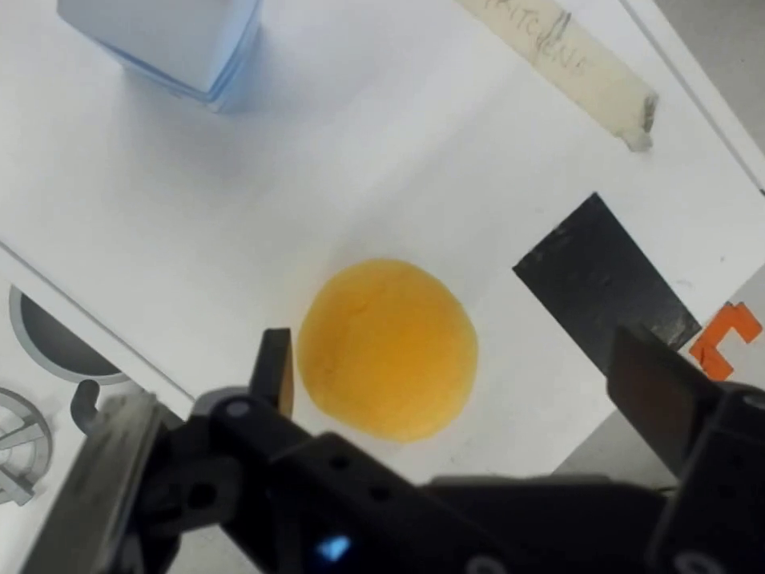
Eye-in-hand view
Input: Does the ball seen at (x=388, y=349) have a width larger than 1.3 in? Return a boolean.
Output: True
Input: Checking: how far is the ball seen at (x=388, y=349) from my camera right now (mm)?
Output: 199 mm or so.
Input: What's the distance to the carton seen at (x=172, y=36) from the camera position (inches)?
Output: Around 5.5 in.
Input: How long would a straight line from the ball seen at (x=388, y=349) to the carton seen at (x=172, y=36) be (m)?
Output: Approximately 0.115 m.
